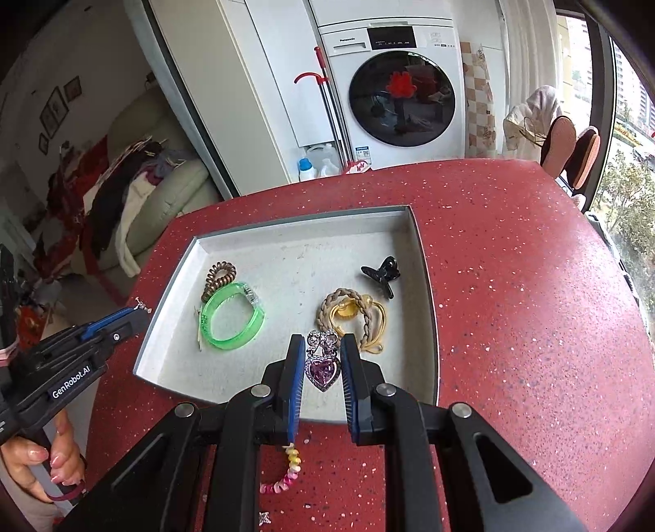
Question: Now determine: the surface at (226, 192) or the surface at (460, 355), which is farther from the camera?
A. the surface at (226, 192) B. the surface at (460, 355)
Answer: A.

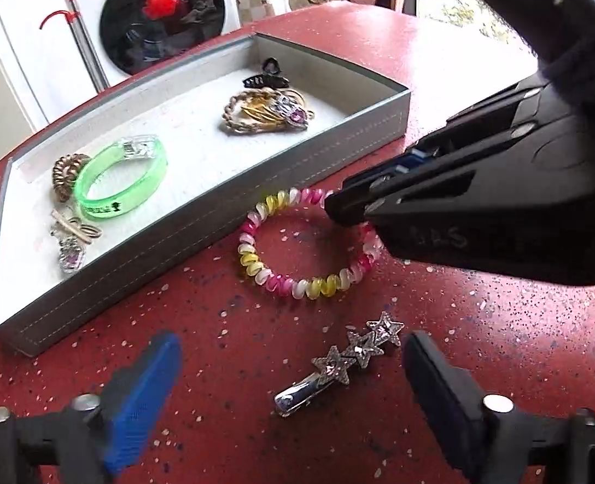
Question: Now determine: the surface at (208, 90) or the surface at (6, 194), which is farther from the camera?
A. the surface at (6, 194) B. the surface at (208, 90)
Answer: B.

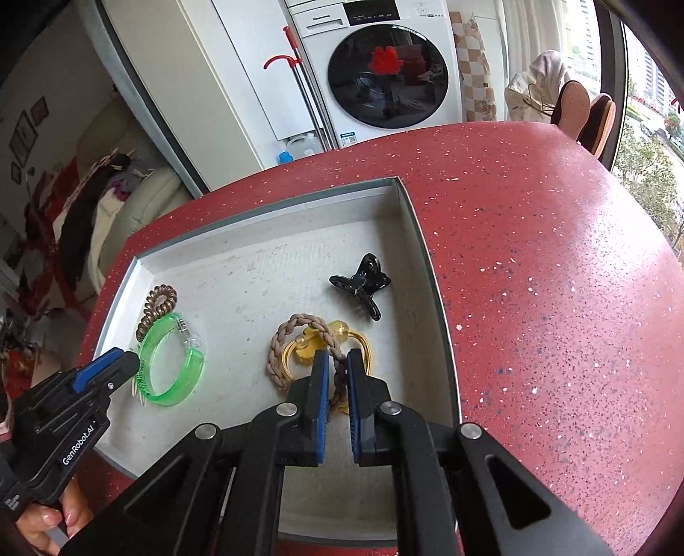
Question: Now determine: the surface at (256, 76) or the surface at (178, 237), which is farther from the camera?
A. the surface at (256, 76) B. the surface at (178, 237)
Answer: A.

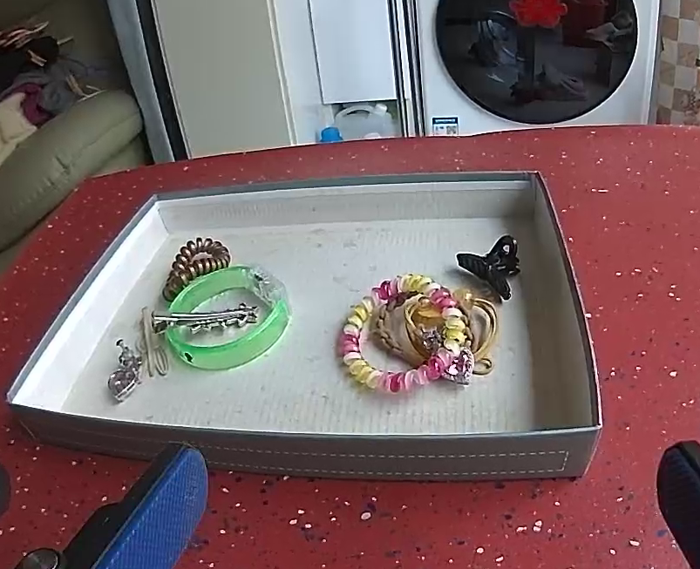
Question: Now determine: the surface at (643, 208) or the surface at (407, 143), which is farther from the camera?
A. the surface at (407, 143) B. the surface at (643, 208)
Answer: A.

